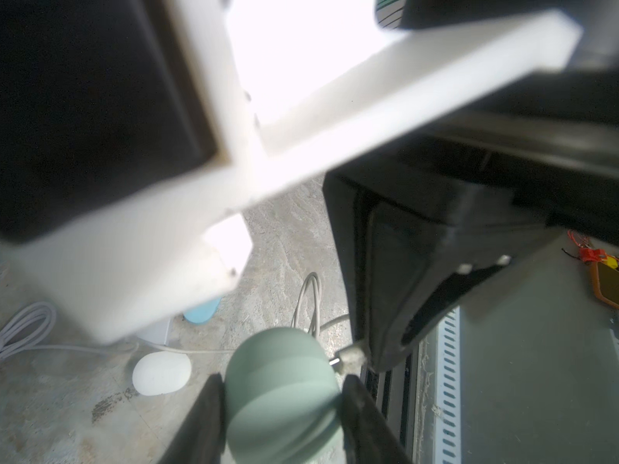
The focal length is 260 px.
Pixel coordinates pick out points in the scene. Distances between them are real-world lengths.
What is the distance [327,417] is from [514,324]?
1.776ft

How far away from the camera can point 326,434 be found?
0.084 meters

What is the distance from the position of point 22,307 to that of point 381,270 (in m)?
0.401

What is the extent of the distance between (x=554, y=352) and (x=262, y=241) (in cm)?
53.2

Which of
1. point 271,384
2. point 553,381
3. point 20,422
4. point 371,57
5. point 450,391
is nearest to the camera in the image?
point 371,57

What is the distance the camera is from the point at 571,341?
51.9 centimetres

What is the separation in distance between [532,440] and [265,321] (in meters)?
0.421

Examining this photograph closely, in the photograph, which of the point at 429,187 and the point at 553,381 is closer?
the point at 429,187

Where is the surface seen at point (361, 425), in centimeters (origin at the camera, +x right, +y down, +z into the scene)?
(1.4, 4.9, 7.2)

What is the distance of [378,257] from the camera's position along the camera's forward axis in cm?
8.2

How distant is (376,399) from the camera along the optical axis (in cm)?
35.3

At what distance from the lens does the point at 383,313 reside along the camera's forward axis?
0.300 ft

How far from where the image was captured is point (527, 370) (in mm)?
458

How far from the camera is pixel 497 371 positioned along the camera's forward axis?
43.7cm

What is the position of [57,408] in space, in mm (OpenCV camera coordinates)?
(-262, 172, 239)

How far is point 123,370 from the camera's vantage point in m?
0.271

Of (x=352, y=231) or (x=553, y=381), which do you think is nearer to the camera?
(x=352, y=231)

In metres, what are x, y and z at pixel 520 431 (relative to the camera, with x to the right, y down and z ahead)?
(0.303, 0.271, 0.410)

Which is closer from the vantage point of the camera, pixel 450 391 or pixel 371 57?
pixel 371 57

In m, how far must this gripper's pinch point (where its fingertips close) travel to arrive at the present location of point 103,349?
0.298

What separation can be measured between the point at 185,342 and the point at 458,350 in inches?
15.79

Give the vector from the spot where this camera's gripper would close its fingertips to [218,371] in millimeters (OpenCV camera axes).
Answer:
(-101, 107, 210)

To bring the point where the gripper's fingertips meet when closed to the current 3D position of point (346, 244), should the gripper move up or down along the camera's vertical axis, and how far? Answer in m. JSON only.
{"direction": "up", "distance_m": 0.048}

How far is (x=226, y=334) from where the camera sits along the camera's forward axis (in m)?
0.324

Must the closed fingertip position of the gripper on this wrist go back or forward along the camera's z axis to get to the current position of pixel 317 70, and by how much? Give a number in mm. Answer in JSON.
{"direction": "back", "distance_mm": 45}

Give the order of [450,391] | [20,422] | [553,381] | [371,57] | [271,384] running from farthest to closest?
[553,381] > [450,391] > [20,422] > [271,384] > [371,57]
